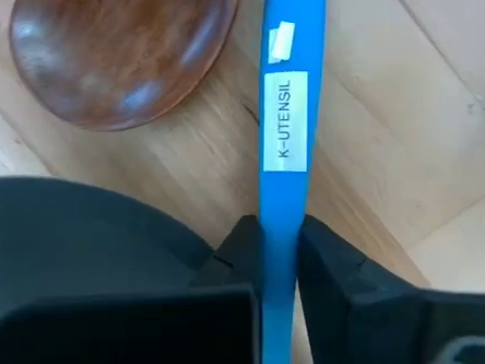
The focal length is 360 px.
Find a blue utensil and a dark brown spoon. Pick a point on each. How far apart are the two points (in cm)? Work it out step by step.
Blue utensil: at (284, 134), depth: about 9.4 cm
Dark brown spoon: at (123, 46), depth: about 8.8 cm
Offset in the image plane: about 4.6 cm
Depth offset = 9.4 - 8.8 = 0.6 cm
Distance = sqrt(offset in the image plane^2 + depth offset^2) = sqrt(4.6^2 + 0.6^2) = 4.6 cm
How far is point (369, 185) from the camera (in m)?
0.110
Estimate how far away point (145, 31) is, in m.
0.088
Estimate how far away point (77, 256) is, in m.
0.111
